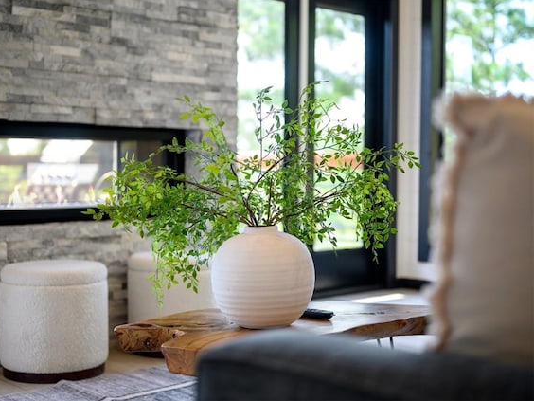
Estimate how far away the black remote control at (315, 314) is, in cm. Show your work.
Edge pixels: (302, 313), (333, 315)
Physical size across the line of sight ~ 8.6 cm
Size in pixels = sqrt((333 - 302)**2 + (315 - 313)**2) = 31 px
Focal length ~ 850 px
Depth = focal length * physical size / size in pixels = 850 * 8.6 / 31 = 235.8 cm
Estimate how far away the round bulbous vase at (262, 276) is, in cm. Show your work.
Edge pixels: (210, 276), (315, 276)
Physical size across the line of sight ~ 25.9 cm
Size in pixels = 315 - 210 = 105 px
Depth = focal length * physical size / size in pixels = 850 * 25.9 / 105 = 209.7 cm
